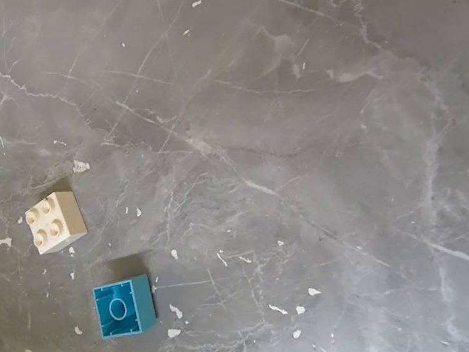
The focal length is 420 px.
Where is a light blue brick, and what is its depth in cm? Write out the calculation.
Position in the image: (126, 298)
Endpoints: (98, 313), (152, 301)
Size in pixels = sqrt((152 - 98)**2 + (313 - 301)**2) = 55 px
Real size ~ 3.8 cm
Depth = focal length * real size / size in pixels = 420 * 3.8 / 55 = 29.0 cm
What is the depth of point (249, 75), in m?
0.261
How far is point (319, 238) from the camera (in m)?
0.245
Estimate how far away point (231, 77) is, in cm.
26.6
